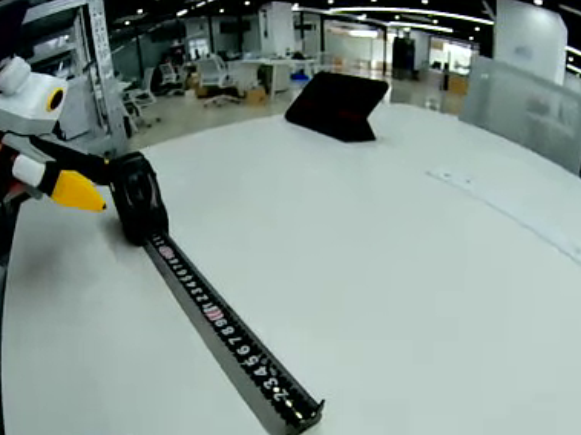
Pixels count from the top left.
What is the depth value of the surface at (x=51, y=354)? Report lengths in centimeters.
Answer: roughly 18 cm
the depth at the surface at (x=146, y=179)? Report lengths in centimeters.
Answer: roughly 31 cm
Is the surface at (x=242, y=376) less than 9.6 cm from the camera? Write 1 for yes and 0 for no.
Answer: 0
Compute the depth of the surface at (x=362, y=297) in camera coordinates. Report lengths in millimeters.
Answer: roughly 235 mm
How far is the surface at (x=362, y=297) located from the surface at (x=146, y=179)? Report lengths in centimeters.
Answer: roughly 23 cm
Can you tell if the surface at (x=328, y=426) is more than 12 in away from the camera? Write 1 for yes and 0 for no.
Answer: 0
